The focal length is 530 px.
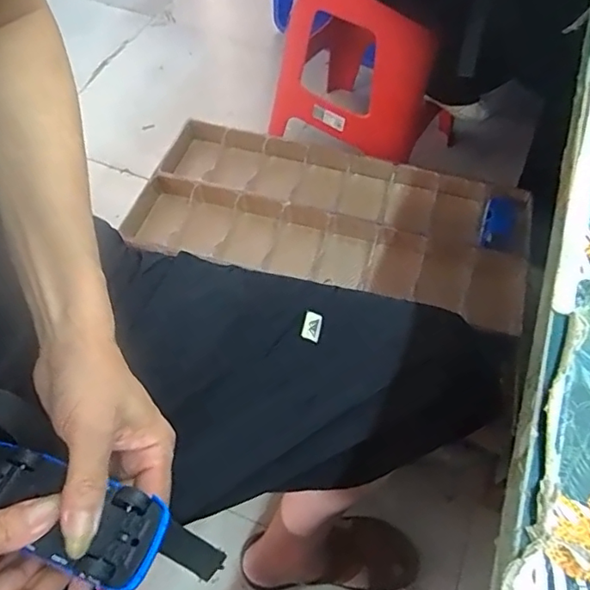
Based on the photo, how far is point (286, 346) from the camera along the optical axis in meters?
0.440

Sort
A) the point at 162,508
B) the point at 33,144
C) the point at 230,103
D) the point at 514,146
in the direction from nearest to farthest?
the point at 162,508
the point at 33,144
the point at 514,146
the point at 230,103

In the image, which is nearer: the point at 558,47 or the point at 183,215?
the point at 558,47

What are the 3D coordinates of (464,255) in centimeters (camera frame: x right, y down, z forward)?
(28.2, -6.5, 89.0)

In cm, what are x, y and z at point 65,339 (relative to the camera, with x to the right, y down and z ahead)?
(-14.4, 2.8, 33.5)

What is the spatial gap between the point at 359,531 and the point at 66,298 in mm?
657

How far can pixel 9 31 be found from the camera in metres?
0.346

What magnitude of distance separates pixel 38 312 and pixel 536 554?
0.309 meters

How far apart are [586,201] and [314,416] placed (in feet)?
0.809

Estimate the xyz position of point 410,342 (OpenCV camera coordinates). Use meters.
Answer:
(0.105, 0.043, 0.484)

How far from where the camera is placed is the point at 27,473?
32.3cm

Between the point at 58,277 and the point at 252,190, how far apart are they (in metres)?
0.603

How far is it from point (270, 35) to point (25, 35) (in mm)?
1882

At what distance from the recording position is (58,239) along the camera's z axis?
35.1cm

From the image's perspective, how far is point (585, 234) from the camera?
264 mm

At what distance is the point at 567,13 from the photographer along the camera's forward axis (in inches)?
29.87

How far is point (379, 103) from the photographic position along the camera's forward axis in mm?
1011

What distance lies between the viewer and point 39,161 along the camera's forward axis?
35.2cm

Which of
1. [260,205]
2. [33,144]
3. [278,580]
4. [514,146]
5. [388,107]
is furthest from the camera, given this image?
[514,146]

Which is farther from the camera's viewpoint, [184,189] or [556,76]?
[184,189]

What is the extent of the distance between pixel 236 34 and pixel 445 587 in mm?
2058

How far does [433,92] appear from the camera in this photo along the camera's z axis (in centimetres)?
106.2

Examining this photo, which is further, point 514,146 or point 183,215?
point 514,146
